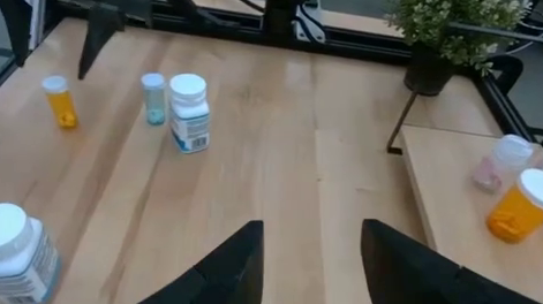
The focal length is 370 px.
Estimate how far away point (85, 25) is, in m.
0.615
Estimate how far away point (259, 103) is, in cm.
53.9
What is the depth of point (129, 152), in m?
0.436
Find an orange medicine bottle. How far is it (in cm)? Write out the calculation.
Location: (55, 82)
Opposite edges: (52, 76), (69, 127)
Apparent size = sqrt((69 - 52)^2 + (127 - 76)^2) = 54 px
Actual size ≈ 6.1 cm
Depth = focal length * actual size / apparent size = 370 * 6.1 / 54 = 41.8 cm
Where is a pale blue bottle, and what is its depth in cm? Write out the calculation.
Location: (152, 80)
Opposite edges: (151, 72), (159, 125)
Apparent size = sqrt((159 - 151)^2 + (125 - 72)^2) = 54 px
Actual size ≈ 6.6 cm
Depth = focal length * actual size / apparent size = 370 * 6.6 / 54 = 45.2 cm
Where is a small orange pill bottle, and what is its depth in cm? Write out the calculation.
Location: (540, 196)
Opposite edges: (512, 186), (541, 225)
Apparent size = sqrt((541 - 512)^2 + (225 - 186)^2) = 49 px
Actual size ≈ 4.3 cm
Depth = focal length * actual size / apparent size = 370 * 4.3 / 49 = 32.5 cm
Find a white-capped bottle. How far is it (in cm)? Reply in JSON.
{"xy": [6, 238], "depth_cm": 25.6}
